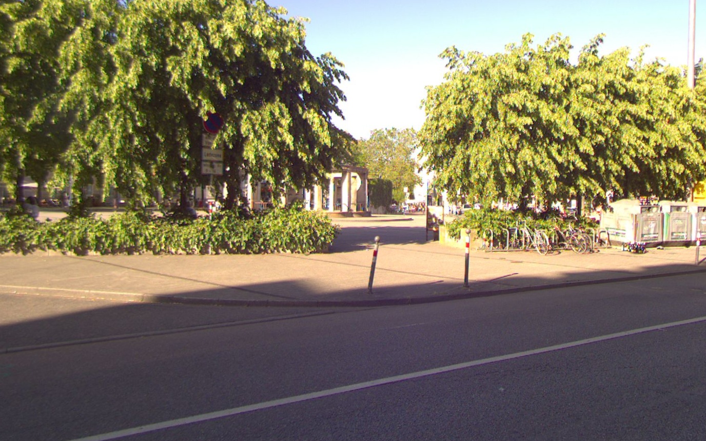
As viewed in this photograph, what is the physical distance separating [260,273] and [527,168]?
9.18 m

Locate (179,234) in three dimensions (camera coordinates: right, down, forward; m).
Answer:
(-4.49, 0.33, 13.68)

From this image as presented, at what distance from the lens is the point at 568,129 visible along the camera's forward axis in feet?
49.8

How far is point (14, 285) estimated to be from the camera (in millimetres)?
9207

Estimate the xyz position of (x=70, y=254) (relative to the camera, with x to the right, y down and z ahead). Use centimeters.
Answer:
(-672, 76, 1280)

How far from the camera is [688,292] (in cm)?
843

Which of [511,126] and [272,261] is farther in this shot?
[511,126]

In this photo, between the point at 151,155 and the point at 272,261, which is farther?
the point at 151,155

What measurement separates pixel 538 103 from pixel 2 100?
14015mm

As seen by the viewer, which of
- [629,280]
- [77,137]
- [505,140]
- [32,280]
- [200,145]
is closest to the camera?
[32,280]

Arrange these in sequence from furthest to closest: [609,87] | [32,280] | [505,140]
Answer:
[609,87] > [505,140] > [32,280]

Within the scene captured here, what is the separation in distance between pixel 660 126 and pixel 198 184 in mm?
15625

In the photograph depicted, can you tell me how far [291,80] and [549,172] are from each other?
28.5ft

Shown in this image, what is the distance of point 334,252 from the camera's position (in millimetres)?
13964

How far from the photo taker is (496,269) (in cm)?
1107

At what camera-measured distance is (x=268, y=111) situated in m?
13.5

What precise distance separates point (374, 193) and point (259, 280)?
63.0 meters

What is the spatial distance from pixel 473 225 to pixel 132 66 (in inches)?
405

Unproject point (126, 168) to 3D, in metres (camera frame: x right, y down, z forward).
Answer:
(-5.72, -1.28, 13.40)

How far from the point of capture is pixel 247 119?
1289cm

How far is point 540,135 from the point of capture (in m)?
15.9

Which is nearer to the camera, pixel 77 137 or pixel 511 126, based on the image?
pixel 77 137

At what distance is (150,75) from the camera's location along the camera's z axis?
13051 millimetres
